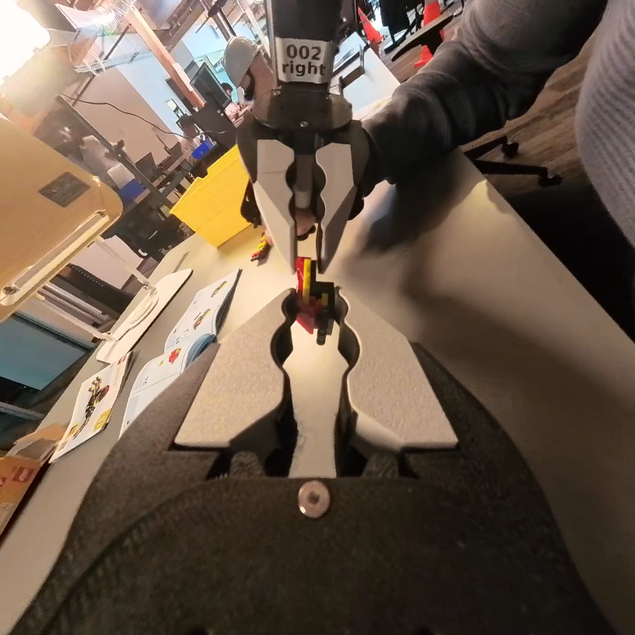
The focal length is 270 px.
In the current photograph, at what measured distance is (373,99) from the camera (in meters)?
0.695

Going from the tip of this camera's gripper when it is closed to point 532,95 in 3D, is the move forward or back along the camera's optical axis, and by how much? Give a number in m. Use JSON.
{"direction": "forward", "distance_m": 0.118}

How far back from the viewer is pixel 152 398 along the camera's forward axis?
28.1 cm

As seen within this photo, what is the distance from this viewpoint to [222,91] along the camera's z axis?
241.4 cm

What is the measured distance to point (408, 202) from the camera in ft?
0.901

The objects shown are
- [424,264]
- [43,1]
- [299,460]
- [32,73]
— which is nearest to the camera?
[299,460]

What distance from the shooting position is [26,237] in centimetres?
41.6

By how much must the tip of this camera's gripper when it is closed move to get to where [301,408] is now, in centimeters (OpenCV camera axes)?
(-1.2, 8.0, 3.7)

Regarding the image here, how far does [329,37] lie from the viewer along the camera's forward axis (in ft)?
0.566

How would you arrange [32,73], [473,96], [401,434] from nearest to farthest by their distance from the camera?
[401,434], [473,96], [32,73]

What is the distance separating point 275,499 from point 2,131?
73.2 cm

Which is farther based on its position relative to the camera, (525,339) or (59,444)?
(59,444)

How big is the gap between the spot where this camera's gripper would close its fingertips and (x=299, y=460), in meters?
0.105

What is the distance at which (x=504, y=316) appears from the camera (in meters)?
0.151

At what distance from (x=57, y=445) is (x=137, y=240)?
2582 mm

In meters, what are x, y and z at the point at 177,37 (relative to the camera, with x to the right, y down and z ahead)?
(-2.597, -5.190, 4.939)

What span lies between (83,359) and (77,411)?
4.026 metres

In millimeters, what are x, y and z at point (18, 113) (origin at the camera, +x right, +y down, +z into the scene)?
(-4040, -2749, 3598)

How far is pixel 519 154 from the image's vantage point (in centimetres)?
128.6

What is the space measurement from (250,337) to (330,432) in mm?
99

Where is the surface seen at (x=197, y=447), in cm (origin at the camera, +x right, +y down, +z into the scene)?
(-2.8, 3.1, 6.3)

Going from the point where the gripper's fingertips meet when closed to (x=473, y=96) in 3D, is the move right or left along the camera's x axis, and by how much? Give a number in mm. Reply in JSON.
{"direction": "right", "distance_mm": 155}

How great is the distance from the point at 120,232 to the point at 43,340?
216.8 centimetres

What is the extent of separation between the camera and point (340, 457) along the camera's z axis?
0.500 feet

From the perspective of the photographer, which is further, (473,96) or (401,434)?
(473,96)

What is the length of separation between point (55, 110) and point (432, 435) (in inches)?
235.46

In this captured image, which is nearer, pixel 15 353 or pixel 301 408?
pixel 301 408
